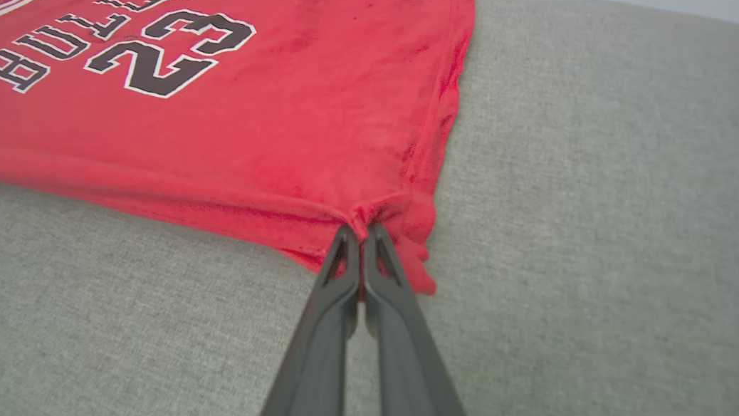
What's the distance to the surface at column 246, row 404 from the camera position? 12.4 centimetres
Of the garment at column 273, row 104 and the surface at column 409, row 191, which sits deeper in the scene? the garment at column 273, row 104
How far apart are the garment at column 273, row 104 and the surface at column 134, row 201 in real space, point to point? 8.7 centimetres
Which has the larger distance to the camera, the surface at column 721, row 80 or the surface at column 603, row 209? the surface at column 721, row 80
